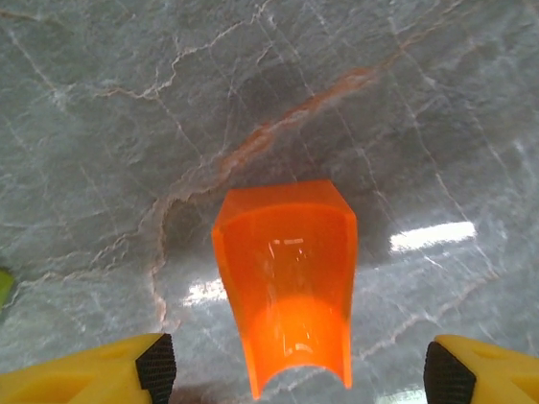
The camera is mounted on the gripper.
the curved orange lego at pixel (285, 238) distance from fingertips - 29 mm
